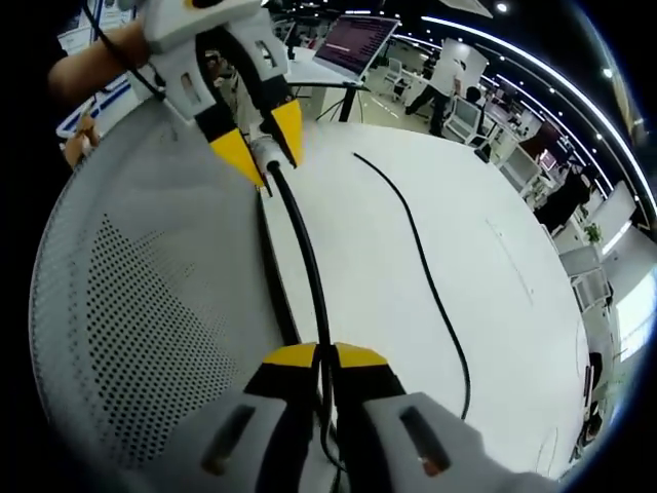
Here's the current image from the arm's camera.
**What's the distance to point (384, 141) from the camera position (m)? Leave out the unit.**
0.586

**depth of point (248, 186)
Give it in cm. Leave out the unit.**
36.1

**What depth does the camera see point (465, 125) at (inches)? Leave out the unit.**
79.1

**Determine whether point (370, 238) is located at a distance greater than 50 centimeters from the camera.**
No

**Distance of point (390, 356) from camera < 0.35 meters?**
Yes

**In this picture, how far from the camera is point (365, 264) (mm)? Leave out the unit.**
325

